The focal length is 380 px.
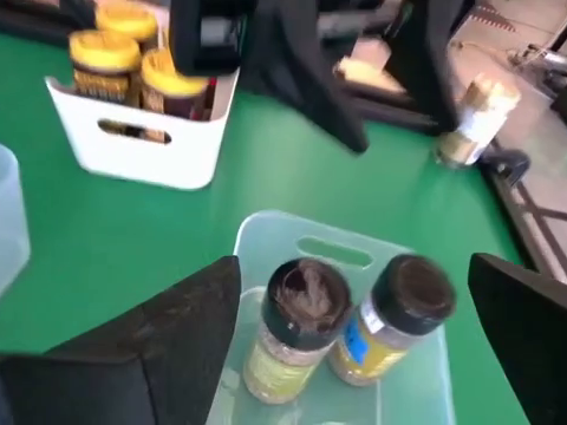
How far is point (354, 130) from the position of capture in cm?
18.4

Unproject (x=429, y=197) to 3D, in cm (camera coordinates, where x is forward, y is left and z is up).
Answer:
(44.9, -17.6, 1.8)

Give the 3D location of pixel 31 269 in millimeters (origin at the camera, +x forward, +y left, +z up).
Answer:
(293, 183, -42)

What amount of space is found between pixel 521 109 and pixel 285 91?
3358mm

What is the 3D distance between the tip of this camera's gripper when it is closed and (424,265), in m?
0.13

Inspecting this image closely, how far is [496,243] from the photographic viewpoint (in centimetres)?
41.8

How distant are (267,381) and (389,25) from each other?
0.23 m

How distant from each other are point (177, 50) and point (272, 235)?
13.3 cm

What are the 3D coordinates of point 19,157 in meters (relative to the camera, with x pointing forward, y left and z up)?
(0.362, 0.236, 0.049)

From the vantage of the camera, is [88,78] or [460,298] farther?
[460,298]

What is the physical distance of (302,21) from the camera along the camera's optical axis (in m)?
0.18

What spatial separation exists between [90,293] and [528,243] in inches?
17.01

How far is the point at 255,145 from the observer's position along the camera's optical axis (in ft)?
1.47

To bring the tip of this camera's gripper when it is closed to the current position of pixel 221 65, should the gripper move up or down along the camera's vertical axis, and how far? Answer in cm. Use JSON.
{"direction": "up", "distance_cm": 9.7}

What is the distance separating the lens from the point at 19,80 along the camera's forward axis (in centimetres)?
43.2

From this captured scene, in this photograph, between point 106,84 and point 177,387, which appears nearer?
point 177,387

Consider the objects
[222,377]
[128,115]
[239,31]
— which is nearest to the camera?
[239,31]

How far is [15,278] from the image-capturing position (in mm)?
286

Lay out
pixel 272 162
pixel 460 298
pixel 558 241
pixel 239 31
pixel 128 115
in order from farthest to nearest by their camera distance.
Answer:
pixel 558 241
pixel 272 162
pixel 460 298
pixel 128 115
pixel 239 31

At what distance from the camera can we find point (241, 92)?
1.690 feet

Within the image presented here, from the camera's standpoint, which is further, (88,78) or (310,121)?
(88,78)

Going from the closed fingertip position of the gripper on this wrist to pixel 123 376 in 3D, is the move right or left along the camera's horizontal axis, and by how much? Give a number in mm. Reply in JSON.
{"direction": "left", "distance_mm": 42}

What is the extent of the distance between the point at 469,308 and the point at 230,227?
0.775ft

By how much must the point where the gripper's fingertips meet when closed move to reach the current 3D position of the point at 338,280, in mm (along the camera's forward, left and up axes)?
(95, -10, -18)

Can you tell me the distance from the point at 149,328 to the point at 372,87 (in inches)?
22.42

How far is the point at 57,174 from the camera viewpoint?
0.36 meters

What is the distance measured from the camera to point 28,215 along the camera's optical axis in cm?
32.2
